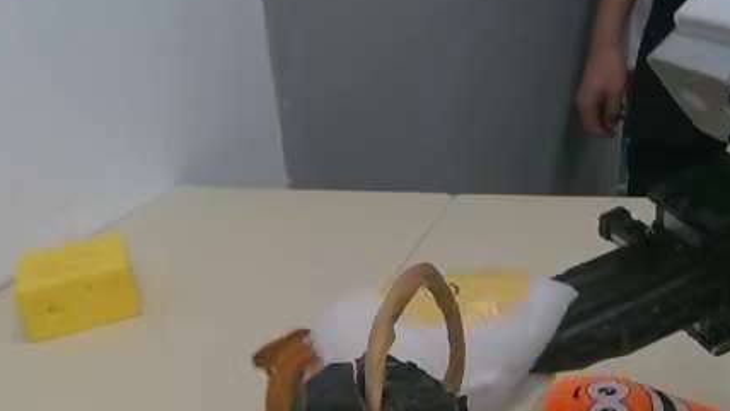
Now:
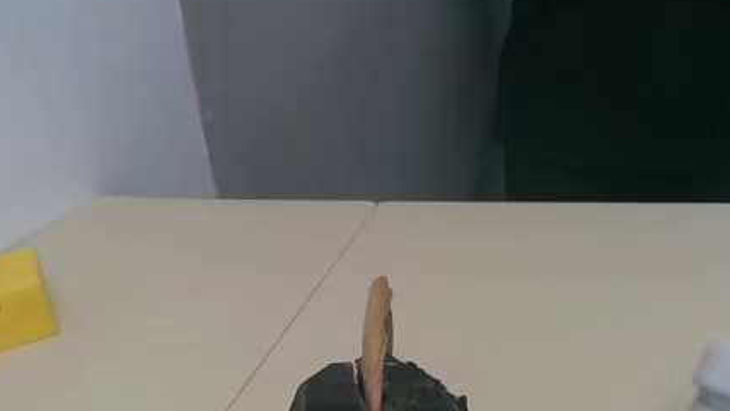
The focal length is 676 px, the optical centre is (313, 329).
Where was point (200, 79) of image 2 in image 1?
[278, 71]
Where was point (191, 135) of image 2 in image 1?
[268, 126]
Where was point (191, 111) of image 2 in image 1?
[269, 103]
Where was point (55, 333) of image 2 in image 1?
[140, 313]
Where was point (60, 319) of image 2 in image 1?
[145, 300]
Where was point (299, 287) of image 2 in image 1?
[374, 275]
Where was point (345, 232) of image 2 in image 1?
[419, 223]
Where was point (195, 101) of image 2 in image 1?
[272, 93]
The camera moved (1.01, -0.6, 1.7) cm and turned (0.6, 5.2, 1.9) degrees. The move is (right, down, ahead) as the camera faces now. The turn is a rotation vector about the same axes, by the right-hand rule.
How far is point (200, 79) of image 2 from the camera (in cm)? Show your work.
Match in image 1: (278, 71)
Lens distortion: small
Without the rotation = (278, 71) rotated by (-0.6, -5.2, -1.9) degrees = (208, 79)
Shift in x = 208 - 200 = 8 px, too small to triangulate
Depth by eye ≈ 103.4 cm
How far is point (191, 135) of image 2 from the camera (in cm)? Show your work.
Match in image 1: (268, 126)
Lens distortion: small
Without the rotation = (268, 126) rotated by (-0.6, -5.2, -1.9) degrees = (199, 134)
Shift in x = 199 - 191 = 8 px, too small to triangulate
Depth by eye ≈ 103.4 cm
